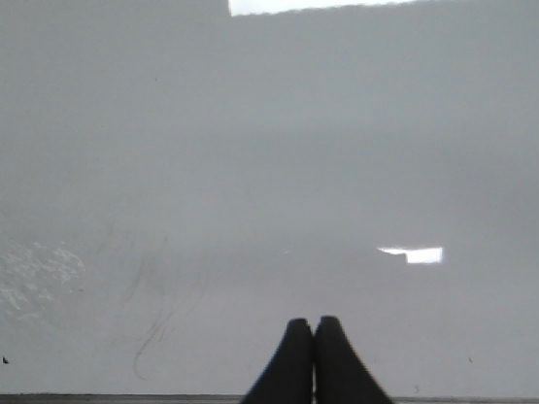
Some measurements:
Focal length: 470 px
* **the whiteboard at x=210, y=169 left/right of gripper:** left
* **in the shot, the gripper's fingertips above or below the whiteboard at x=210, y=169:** below
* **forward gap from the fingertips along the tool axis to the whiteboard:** 7.9 inches
